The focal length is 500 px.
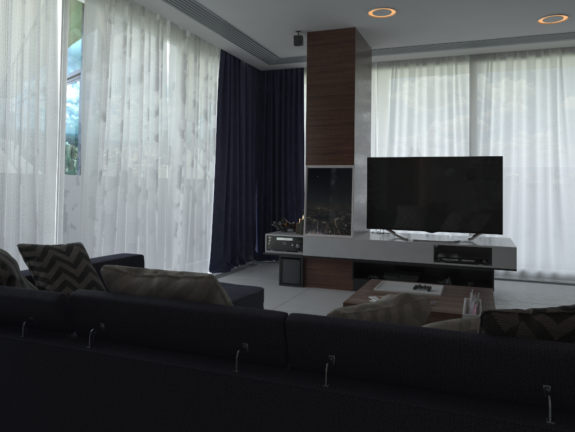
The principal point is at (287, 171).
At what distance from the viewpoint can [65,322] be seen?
1760 mm

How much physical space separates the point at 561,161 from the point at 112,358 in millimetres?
5347

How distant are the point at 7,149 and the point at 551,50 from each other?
5412mm

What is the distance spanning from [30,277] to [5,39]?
157cm

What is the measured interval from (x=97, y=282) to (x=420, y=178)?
307 cm

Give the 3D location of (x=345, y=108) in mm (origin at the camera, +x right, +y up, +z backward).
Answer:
(567, 618, -4842)

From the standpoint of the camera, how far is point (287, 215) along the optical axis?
6.58 meters

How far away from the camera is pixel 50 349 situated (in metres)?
1.69

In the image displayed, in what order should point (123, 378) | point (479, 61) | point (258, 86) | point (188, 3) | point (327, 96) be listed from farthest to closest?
point (258, 86) → point (479, 61) → point (327, 96) → point (188, 3) → point (123, 378)

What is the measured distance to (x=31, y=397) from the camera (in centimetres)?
171

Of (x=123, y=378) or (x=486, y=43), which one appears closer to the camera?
(x=123, y=378)

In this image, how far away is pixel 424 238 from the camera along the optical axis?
4874 mm

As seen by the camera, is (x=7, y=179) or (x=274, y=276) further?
(x=274, y=276)

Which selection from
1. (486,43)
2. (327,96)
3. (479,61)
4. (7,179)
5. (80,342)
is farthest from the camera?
(479,61)

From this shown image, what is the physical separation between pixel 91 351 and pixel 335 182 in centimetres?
343

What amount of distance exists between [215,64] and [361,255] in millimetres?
2677

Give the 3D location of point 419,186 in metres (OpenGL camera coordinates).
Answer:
(1.26, -0.14, -4.71)

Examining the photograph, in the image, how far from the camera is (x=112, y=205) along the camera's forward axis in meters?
4.07

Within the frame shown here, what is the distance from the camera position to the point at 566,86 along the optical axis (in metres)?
5.49

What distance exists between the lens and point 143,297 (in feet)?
5.49

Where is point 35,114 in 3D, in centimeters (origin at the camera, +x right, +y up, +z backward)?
(-172, 39, -338)

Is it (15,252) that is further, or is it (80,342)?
(15,252)

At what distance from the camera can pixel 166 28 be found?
480 centimetres
